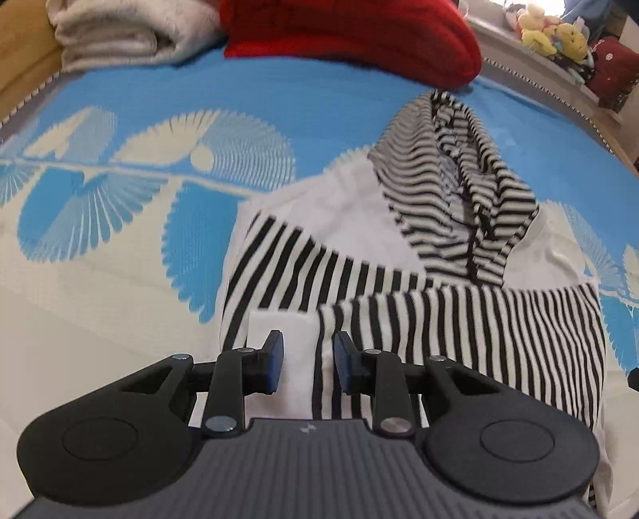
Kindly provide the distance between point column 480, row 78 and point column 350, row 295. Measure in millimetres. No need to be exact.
around 791mm
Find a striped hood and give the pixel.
column 459, row 187
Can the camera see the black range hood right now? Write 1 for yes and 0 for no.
0
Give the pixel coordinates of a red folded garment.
column 352, row 35
